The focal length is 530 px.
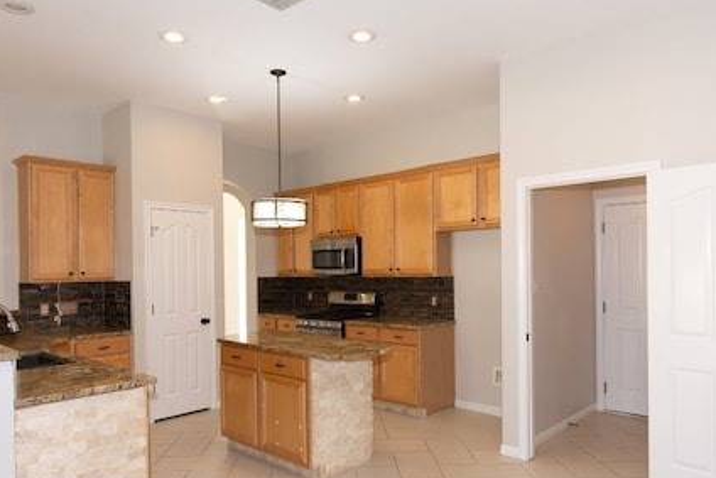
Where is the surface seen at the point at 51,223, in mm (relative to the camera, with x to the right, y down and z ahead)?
(-2773, -134, 4765)

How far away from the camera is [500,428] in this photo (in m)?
4.81

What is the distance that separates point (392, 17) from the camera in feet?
11.4

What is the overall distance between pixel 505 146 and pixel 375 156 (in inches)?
98.8

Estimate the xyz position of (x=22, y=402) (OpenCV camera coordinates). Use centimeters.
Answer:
(-146, 71, 225)

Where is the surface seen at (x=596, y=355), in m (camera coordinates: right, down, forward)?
(2.47, 1.21, 5.52)

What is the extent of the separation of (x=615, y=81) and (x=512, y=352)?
2.01 m

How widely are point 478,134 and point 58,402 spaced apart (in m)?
4.47

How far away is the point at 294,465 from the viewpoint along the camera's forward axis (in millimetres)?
3695

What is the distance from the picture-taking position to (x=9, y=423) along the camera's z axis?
2.21 m

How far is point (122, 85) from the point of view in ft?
15.1

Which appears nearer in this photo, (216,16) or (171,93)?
(216,16)

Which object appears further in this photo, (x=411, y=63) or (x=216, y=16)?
(x=411, y=63)

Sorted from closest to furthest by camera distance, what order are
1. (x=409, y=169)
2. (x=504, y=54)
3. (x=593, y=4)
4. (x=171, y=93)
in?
(x=593, y=4), (x=504, y=54), (x=171, y=93), (x=409, y=169)

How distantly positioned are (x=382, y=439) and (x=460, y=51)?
319 centimetres

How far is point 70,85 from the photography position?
15.0 feet

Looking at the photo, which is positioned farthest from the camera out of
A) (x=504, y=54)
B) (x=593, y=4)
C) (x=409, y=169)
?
(x=409, y=169)

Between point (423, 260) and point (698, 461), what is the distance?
2930 millimetres

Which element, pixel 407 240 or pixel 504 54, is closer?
pixel 504 54

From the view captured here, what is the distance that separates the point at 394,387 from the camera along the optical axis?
5.34m

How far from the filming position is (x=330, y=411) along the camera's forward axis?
367 cm

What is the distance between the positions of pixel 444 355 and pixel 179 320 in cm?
272

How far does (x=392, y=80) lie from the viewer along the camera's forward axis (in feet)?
15.2
